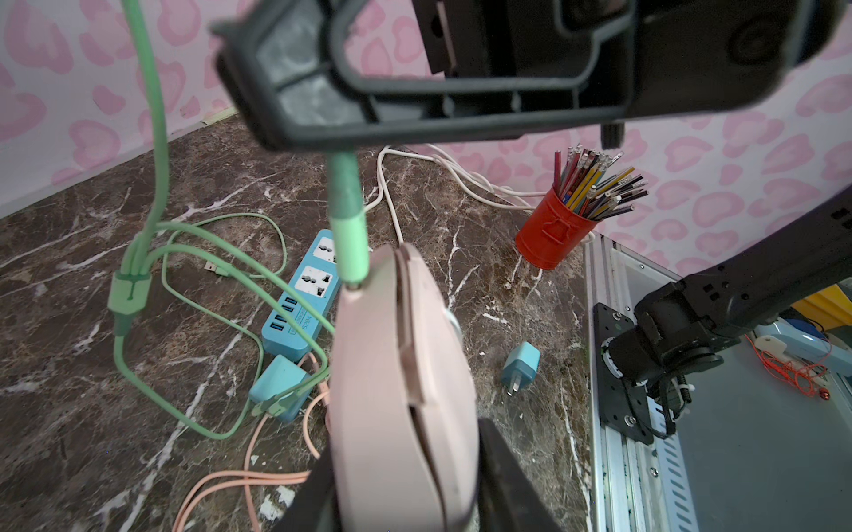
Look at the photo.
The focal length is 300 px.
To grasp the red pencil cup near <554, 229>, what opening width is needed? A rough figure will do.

Maybe 3 in.

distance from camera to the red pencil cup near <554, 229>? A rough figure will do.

I'd estimate 19 in.

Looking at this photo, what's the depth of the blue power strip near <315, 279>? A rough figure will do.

Roughly 14 in.

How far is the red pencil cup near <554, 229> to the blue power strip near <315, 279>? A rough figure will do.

~15 in

